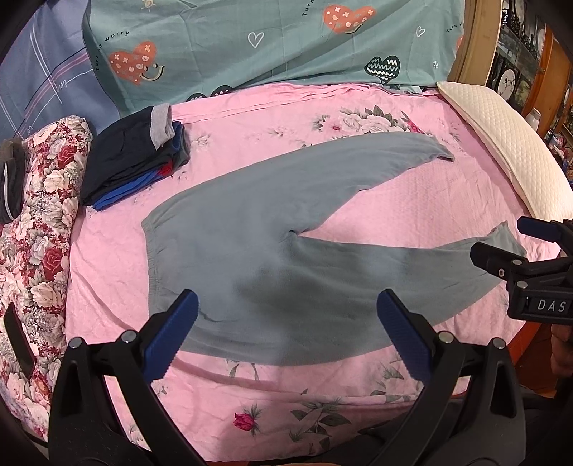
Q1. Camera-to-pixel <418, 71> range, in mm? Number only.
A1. 538

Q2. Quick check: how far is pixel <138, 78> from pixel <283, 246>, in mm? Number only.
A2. 600

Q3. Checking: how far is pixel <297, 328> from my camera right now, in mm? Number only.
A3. 256

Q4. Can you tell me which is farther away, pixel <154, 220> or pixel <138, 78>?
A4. pixel <138, 78>

